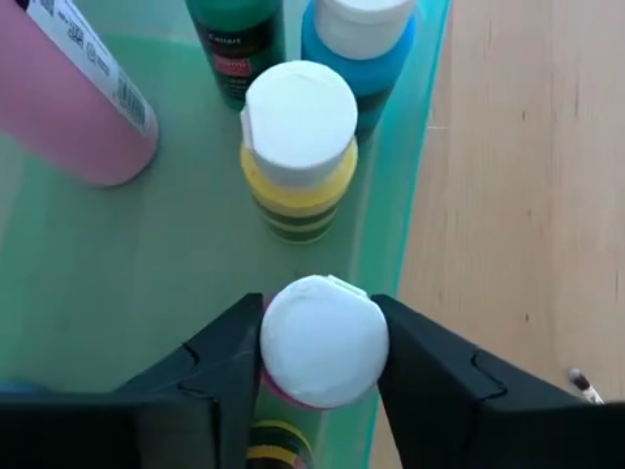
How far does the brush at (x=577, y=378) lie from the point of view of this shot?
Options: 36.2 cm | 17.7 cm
17.7 cm
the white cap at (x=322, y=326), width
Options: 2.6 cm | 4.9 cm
2.6 cm
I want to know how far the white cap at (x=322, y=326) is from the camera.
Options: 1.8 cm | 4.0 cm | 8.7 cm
8.7 cm
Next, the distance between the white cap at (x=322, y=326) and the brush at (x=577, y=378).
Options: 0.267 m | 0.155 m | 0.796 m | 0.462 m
0.155 m
